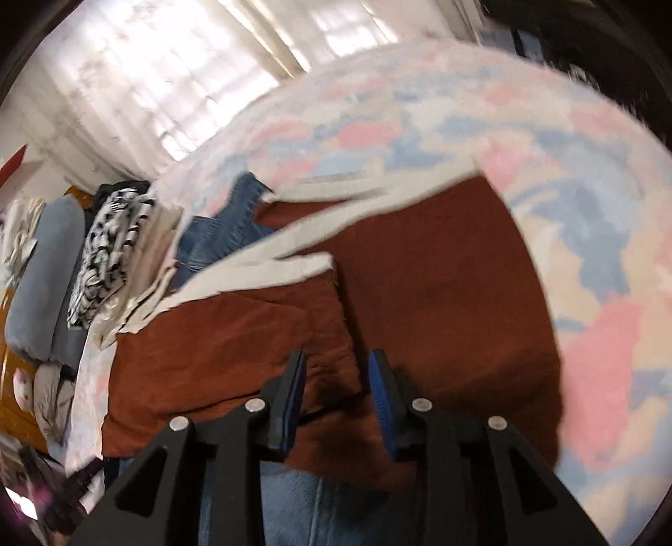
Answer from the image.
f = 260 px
does the camera sit more than 70cm from the surface at column 354, row 157
True or false?

false

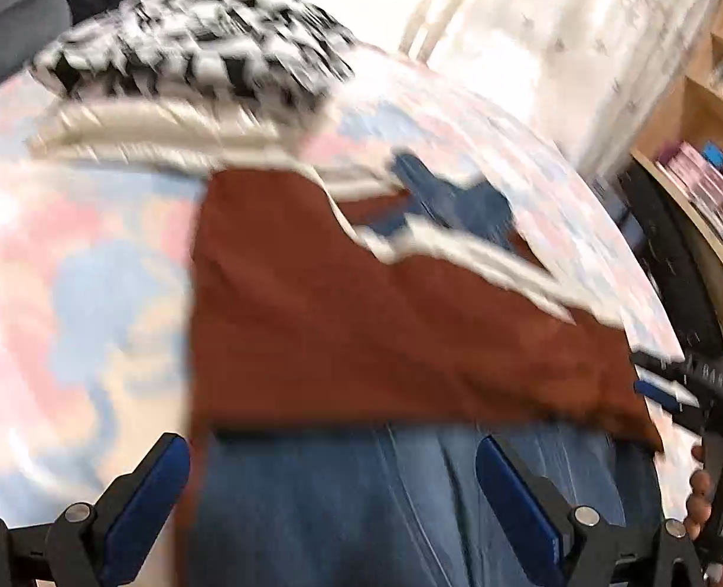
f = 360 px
does the camera sit more than 32cm from the surface at column 120, row 469
True or false?

false

